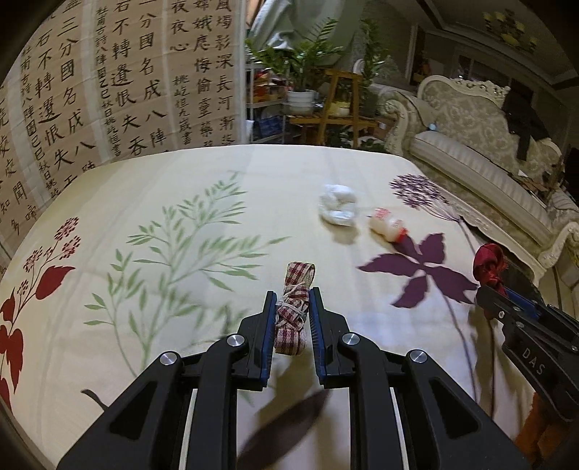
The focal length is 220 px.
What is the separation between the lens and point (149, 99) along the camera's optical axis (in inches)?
21.67

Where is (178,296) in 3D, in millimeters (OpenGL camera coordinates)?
(-93, -43, -160)

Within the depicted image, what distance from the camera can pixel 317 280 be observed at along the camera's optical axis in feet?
0.590

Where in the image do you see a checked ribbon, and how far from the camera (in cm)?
(294, 307), 10.7 cm

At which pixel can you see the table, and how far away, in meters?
[181,173], 0.301 meters

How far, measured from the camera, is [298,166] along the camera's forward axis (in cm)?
31.9

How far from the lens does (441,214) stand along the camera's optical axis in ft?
0.837

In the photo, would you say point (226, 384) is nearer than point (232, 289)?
Yes

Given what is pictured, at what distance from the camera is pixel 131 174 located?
0.306m

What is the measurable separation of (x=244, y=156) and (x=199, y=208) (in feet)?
0.477

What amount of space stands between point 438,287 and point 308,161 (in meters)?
0.262

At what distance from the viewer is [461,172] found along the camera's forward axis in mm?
1061

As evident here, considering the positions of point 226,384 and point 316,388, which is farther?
point 316,388

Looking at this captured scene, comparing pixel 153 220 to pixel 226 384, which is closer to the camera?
pixel 226 384

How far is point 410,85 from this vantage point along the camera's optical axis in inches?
114.86

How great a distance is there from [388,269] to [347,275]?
0.042 metres

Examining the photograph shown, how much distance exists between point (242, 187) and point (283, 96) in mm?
1200

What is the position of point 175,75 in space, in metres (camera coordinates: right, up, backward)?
(-0.433, 0.620, -0.559)

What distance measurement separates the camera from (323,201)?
0.225 meters
